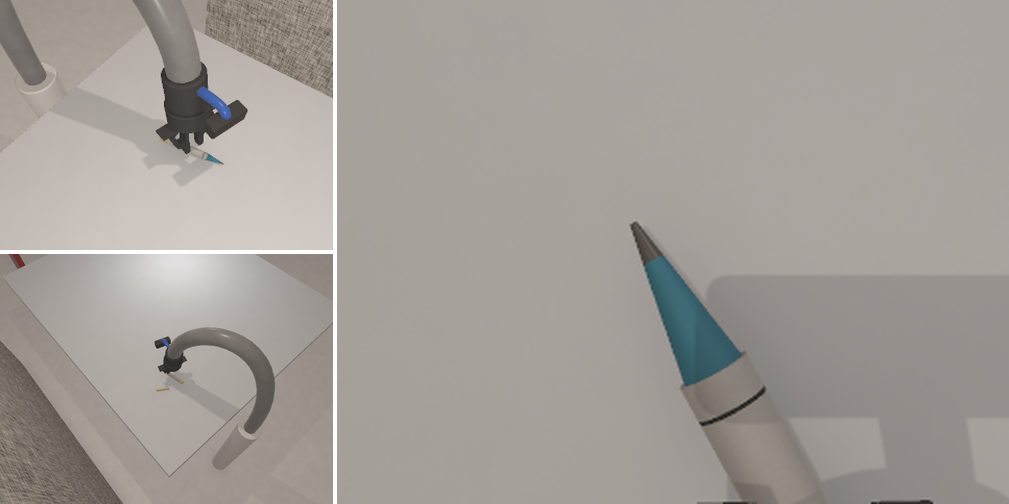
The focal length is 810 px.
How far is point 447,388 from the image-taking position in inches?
6.54

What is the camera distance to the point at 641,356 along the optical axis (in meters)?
0.163

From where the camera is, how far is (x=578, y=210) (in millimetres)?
163

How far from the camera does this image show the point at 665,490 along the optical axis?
0.534ft

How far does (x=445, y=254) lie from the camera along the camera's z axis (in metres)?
0.166

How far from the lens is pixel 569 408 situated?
16.4 cm

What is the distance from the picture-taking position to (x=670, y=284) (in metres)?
0.152

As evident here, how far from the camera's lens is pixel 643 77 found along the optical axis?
162 mm

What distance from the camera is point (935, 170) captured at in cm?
15.8
